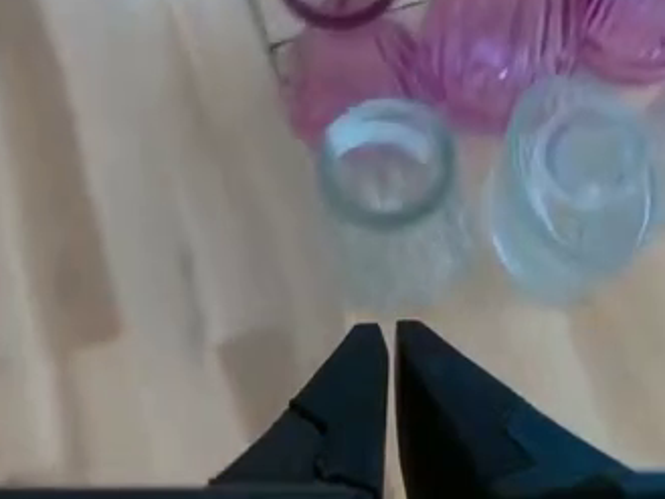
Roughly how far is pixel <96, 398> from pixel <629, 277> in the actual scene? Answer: 0.252 m
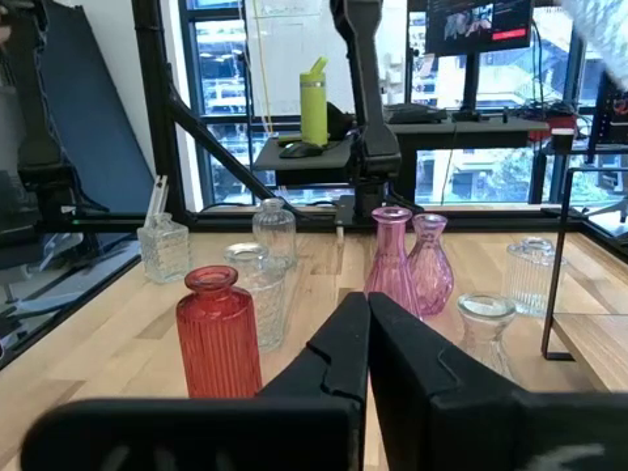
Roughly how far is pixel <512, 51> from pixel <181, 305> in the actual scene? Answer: 1.269 m
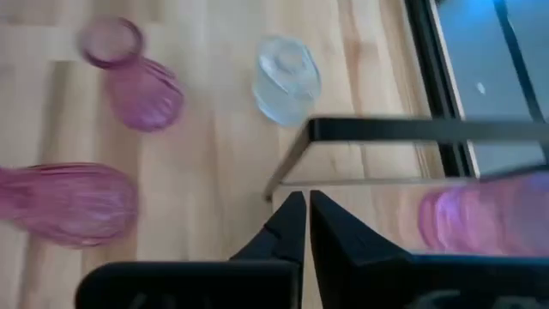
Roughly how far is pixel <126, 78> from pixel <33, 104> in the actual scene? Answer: 0.133 m
